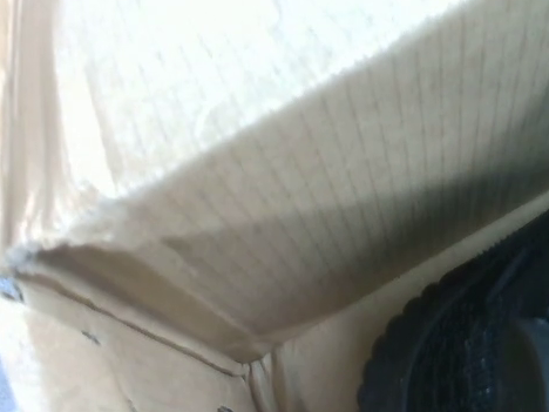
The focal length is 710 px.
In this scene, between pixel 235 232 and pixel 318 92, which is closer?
pixel 318 92

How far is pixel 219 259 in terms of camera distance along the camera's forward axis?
0.146 m

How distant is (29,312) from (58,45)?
0.067 m

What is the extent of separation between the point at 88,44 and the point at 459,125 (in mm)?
78

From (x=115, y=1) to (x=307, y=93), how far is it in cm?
6.4

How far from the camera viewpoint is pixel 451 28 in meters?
0.116

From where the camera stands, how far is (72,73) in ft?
0.469

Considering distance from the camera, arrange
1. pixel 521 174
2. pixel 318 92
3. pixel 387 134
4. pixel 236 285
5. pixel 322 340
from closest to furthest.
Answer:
pixel 318 92, pixel 387 134, pixel 236 285, pixel 521 174, pixel 322 340

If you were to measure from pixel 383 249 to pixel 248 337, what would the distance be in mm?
46

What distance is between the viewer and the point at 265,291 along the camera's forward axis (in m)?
0.176

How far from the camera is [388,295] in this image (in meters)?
0.223

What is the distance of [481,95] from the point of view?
5.56 inches

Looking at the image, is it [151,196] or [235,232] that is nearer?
[151,196]

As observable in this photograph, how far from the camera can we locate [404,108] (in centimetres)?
13.0

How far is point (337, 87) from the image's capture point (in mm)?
116

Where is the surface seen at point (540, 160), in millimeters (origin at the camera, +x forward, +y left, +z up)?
(193, -72, 12)

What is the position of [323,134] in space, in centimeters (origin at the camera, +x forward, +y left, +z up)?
(12.4, -0.9, 1.3)
